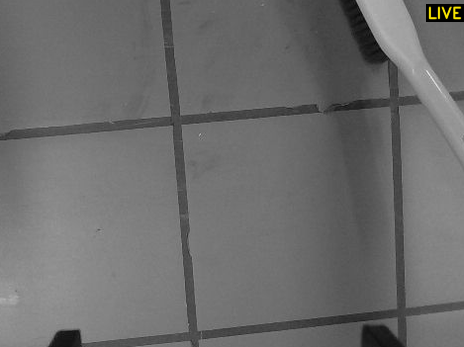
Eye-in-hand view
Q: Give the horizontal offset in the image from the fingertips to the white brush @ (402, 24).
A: Right: 195 millimetres
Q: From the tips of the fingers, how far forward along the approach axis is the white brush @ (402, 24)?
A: 293 millimetres
